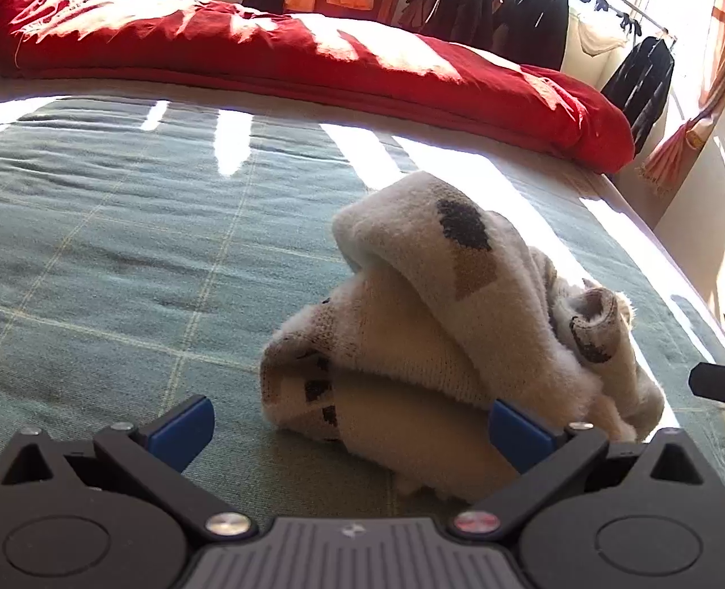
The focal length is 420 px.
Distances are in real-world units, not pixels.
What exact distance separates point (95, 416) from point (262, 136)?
0.505 metres

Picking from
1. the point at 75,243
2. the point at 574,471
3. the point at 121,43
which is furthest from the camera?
the point at 121,43

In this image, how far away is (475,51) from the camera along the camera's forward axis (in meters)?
1.076

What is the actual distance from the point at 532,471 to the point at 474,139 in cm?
88.3

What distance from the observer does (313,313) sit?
0.258m

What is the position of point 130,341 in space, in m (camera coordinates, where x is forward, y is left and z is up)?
(0.284, 0.176, -0.036)

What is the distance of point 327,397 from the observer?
263mm

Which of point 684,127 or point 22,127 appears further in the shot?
point 684,127

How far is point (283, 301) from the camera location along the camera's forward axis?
362 mm

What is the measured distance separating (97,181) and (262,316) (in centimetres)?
29.5

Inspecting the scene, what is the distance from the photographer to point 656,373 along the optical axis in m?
0.437

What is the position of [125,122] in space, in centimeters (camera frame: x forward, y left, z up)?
(55.4, 37.6, 27.6)

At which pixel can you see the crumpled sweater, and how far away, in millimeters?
(448,326), 241 millimeters

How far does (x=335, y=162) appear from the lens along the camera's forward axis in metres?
0.599

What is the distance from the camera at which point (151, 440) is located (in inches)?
3.63

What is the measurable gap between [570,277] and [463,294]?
0.373 m

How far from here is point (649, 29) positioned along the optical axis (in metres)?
1.713

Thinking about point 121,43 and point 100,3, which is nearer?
point 121,43
